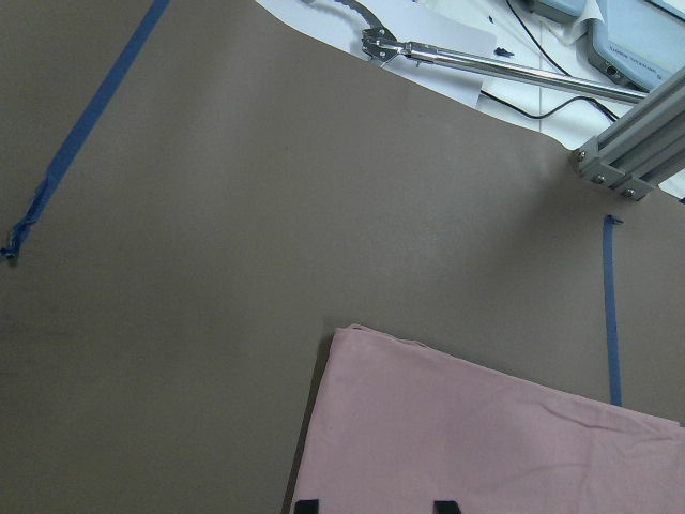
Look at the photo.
As far as I can tell, the aluminium post @ (630,161) is 16.2 inches from the camera.
Of point (308,84) and point (258,369), the more distant from the viewpoint is point (308,84).
Seen from the camera, point (227,195) lies at a depth of 12.7 inches.
Looking through the camera, point (336,315) is about 12.3 inches away.
